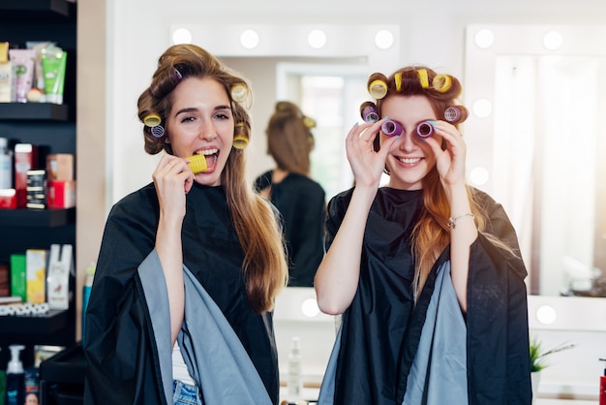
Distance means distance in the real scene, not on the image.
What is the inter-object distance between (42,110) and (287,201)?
84 cm

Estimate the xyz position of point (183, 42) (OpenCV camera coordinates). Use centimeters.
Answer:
(-40, -53, 213)

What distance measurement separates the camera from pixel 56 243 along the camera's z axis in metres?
2.32

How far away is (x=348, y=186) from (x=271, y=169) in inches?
10.2

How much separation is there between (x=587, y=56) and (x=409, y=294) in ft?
3.71

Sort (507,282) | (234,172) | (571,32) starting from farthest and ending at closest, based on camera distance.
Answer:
(571,32) > (234,172) > (507,282)

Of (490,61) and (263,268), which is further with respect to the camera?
(490,61)

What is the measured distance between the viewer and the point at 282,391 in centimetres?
205

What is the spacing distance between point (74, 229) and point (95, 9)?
77 centimetres

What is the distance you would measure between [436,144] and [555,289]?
3.10 ft

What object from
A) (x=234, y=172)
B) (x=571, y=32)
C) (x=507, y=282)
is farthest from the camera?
(x=571, y=32)

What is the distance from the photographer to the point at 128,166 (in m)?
2.19

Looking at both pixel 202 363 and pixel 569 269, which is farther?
pixel 569 269

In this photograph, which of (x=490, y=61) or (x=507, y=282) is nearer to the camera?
(x=507, y=282)

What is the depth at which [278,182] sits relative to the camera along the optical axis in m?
2.13

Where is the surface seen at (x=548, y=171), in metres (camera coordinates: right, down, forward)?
(0.78, -0.10, 2.05)

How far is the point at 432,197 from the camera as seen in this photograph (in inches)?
57.8

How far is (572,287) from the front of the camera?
206 centimetres

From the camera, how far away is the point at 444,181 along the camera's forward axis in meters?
1.36

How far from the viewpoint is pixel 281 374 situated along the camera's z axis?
6.93 feet

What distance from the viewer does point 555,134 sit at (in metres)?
2.04

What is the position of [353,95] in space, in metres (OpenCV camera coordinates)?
(0.16, -0.35, 2.09)

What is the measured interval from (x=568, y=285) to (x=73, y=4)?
1.87 metres
